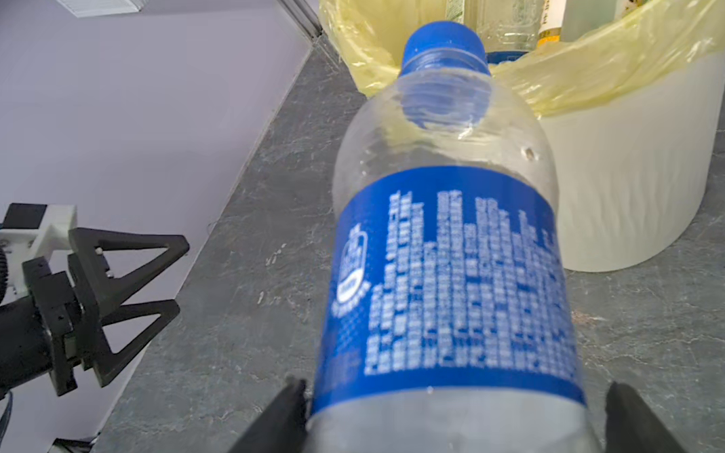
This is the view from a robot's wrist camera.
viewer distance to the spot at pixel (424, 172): 9.1 cm.
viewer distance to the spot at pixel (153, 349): 74.1 cm.
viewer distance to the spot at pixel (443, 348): 7.9 cm.
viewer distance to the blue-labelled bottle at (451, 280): 8.2 cm.
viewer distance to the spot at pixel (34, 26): 63.0 cm.
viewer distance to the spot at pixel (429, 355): 7.9 cm.
